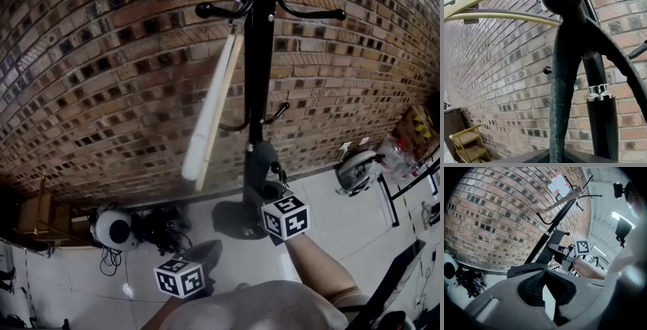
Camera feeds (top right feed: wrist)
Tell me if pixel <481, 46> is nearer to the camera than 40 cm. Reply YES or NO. NO
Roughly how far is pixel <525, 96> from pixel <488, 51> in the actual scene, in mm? ~527 mm
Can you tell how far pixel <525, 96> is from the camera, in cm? ~59.1 cm
